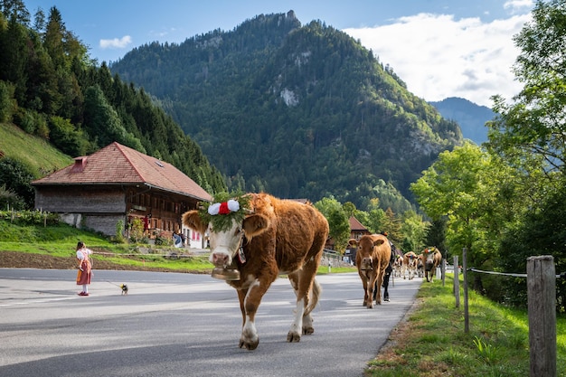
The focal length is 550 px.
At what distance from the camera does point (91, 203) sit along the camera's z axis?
4825 cm

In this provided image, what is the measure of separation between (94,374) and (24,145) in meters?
61.7

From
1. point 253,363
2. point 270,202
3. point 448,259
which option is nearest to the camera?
point 253,363

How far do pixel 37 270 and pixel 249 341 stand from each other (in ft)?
69.4

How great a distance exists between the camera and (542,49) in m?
27.0

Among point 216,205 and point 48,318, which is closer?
point 216,205

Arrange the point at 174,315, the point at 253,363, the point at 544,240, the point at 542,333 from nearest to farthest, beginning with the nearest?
1. the point at 542,333
2. the point at 253,363
3. the point at 174,315
4. the point at 544,240

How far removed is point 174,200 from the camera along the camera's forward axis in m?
56.8

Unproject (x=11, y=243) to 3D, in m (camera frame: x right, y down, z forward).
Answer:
(-16.07, 3.26, 32.66)

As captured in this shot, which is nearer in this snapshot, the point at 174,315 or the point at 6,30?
the point at 174,315

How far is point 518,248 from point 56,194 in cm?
3958

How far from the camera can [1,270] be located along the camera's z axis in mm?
23969

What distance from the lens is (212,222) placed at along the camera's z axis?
7.07 metres

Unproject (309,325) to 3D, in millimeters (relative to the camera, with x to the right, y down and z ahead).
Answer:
(426, 2179, 8812)

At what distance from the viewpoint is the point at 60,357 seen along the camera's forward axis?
6.62 meters

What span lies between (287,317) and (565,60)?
72.3 feet

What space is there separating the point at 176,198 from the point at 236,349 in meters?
50.6

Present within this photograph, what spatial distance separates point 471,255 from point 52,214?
104 ft

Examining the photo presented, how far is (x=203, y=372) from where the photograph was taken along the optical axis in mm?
5922

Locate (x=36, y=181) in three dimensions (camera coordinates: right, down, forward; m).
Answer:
(-21.67, -0.64, 48.56)

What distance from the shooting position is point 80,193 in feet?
159

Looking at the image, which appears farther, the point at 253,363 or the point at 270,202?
the point at 270,202

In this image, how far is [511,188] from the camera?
95.3 ft
